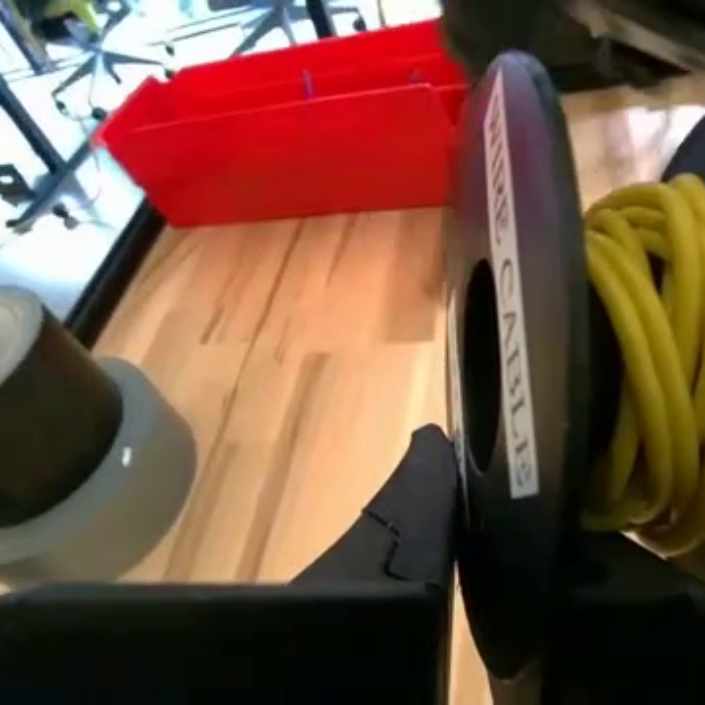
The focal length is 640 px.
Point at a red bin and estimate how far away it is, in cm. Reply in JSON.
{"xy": [302, 130], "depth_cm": 46.1}
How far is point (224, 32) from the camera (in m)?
3.19
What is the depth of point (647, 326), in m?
0.08
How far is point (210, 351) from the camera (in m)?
0.46
